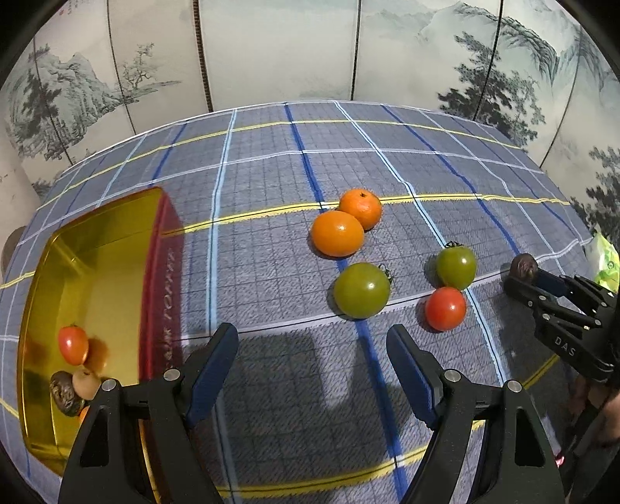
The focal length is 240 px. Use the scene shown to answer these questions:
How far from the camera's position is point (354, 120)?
358mm

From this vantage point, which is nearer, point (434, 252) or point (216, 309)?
point (216, 309)

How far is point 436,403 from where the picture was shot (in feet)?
0.200

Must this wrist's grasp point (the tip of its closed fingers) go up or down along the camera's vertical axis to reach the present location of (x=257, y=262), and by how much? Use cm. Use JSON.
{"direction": "up", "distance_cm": 3.4}

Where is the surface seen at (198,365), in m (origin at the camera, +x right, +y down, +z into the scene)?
(-0.042, 0.038, 0.075)

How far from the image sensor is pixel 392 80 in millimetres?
612

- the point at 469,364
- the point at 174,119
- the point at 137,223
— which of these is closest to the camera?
the point at 469,364

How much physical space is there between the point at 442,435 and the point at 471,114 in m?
1.025

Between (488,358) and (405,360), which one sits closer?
(405,360)

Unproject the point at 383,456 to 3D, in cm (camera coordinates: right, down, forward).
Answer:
(4.4, 11.8, 10.4)

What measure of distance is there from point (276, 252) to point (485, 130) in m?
0.662

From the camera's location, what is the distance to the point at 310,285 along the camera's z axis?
17.3 cm

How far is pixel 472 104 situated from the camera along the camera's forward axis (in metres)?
0.592

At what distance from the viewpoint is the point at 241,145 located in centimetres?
29.6

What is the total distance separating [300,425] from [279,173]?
0.786ft

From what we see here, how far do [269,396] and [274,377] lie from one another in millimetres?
13

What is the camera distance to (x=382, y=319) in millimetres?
158

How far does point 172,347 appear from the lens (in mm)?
126

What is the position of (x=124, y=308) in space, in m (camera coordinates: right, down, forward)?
(-0.158, 0.040, 0.153)

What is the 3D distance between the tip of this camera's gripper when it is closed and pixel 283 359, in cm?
3.4

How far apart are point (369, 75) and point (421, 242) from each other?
29.51 inches

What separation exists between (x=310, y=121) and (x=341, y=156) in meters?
0.128

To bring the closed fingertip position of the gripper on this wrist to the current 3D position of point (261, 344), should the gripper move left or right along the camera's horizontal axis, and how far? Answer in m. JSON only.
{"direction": "left", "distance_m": 0.032}

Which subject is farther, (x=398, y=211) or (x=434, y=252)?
(x=398, y=211)

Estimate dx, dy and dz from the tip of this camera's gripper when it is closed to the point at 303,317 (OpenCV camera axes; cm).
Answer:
(-0.5, 0.3, 2.8)

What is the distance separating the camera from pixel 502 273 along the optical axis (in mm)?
180

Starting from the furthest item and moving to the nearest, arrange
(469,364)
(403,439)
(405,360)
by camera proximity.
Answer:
1. (469,364)
2. (403,439)
3. (405,360)
